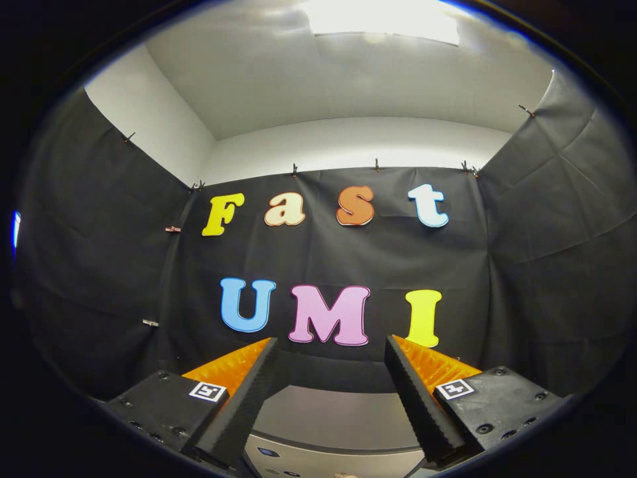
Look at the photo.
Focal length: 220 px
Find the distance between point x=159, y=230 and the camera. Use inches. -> 46.5 in
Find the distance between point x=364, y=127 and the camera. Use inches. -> 71.6 in
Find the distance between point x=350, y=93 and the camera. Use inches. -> 65.5 in
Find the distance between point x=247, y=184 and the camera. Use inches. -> 49.3 in
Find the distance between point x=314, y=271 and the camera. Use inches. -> 34.6 in
